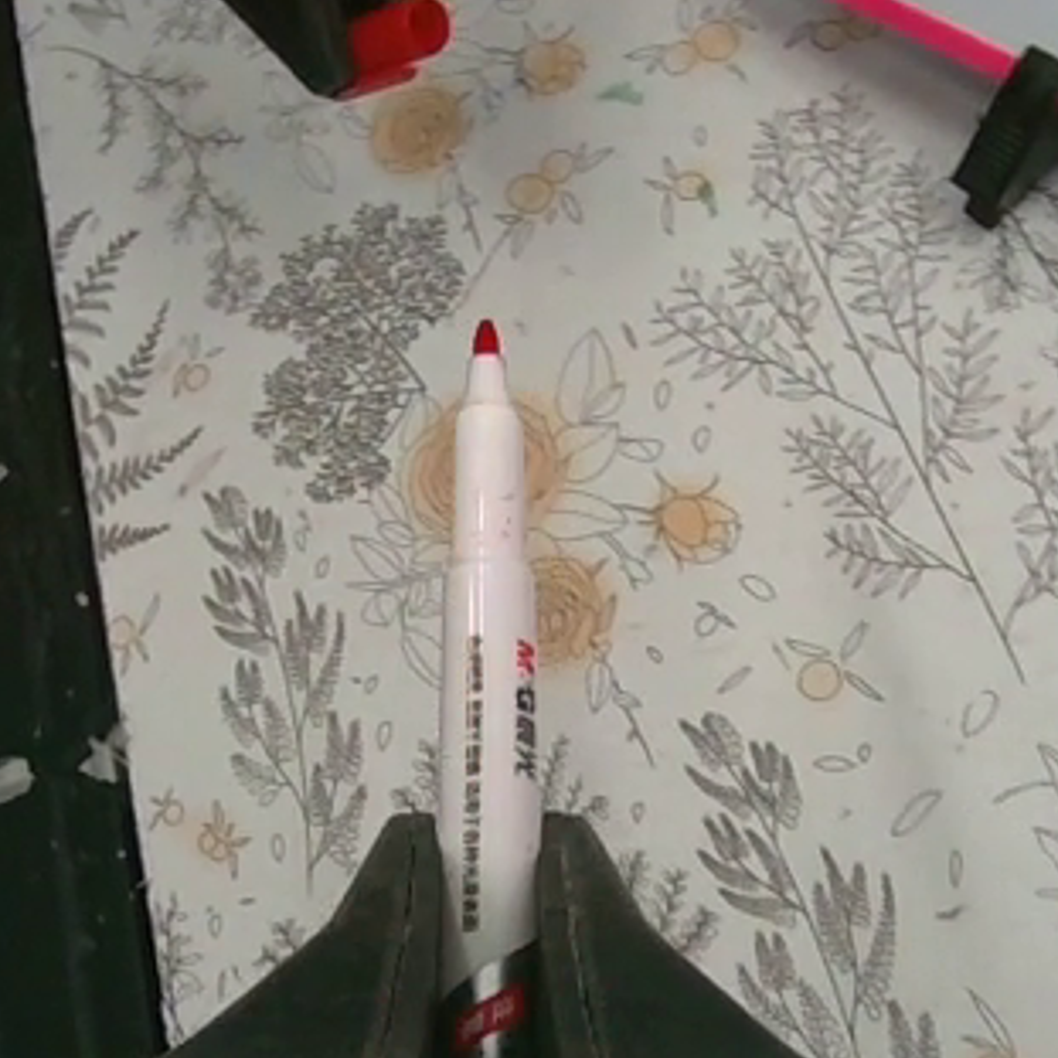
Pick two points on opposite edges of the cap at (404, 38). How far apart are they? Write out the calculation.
Real size ≈ 2.0 cm
Edge pixels: (356, 61), (449, 19)
Size in pixels = √((449 - 356)² + (61 - 19)²) = 102 px
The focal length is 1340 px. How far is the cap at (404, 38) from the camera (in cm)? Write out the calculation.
Depth = focal length × real size / size in pixels = 1340 × 2.0 / 102 = 26.3 cm
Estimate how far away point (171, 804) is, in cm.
32.8
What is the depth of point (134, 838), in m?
0.33
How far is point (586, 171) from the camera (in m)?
0.34
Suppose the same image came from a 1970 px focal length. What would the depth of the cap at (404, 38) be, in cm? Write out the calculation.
Depth = focal length × real size / size in pixels = 1970 × 2.0 / 102 = 38.6 cm
